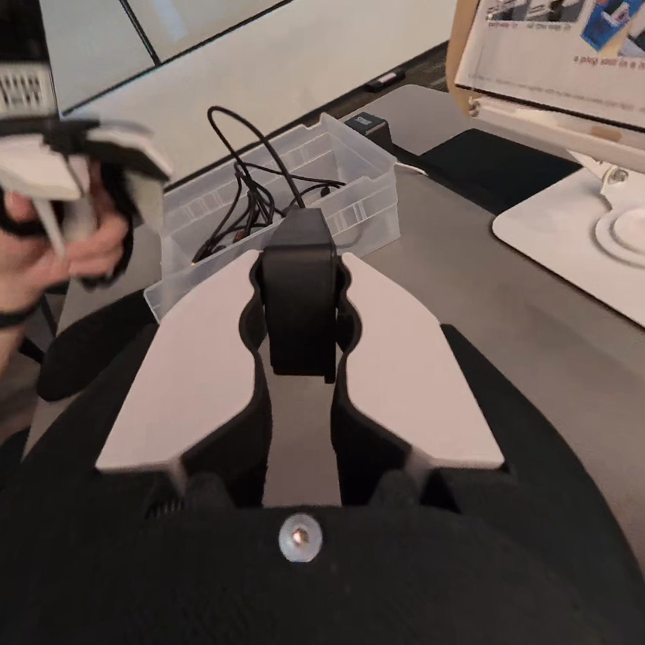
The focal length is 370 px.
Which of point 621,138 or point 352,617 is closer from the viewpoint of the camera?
point 352,617

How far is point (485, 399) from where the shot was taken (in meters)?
0.078

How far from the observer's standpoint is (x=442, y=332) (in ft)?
0.306

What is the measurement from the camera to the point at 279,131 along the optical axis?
2.742 metres

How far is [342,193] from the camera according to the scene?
0.354 m

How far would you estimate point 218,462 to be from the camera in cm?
7.1

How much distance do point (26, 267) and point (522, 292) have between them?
403 millimetres

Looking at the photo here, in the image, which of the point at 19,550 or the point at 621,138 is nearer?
the point at 19,550

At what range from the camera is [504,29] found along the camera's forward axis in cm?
25.9

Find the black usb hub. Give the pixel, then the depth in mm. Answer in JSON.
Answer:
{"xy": [297, 306], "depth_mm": 113}

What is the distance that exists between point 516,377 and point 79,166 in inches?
13.45

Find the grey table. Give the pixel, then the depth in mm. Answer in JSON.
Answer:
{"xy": [536, 352], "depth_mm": 302}

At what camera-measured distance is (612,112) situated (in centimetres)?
21.1

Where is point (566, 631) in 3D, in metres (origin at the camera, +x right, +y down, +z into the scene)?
(0.027, 0.034, 0.048)

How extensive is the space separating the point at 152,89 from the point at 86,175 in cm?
268.8

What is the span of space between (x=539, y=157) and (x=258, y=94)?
2646 mm

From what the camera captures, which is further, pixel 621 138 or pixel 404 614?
pixel 621 138

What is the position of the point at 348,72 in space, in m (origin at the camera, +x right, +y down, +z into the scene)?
(0.198, -1.936, 2.655)

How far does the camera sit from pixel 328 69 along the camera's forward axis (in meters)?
2.585
